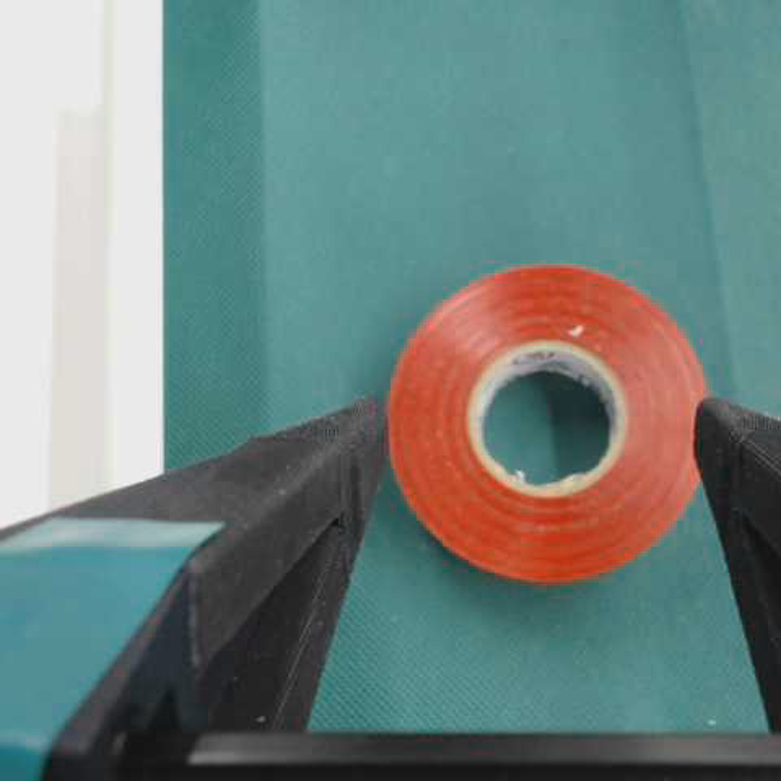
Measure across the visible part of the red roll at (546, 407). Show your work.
Physical size ~ 7.3 cm
Edges: (531, 582), (559, 267)
Size in the image = sqrt((559 - 531)**2 + (582 - 267)**2) = 316 px
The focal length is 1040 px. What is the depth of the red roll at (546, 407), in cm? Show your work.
Distance from the camera = focal length * physical size / size in the image = 1040 * 7.3 / 316 = 24.0 cm
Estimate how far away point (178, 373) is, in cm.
25.6
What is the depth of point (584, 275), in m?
0.242
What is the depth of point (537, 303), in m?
0.241
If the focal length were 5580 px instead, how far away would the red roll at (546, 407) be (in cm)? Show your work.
Distance from the camera = focal length * physical size / size in the image = 5580 * 7.3 / 316 = 128.9 cm
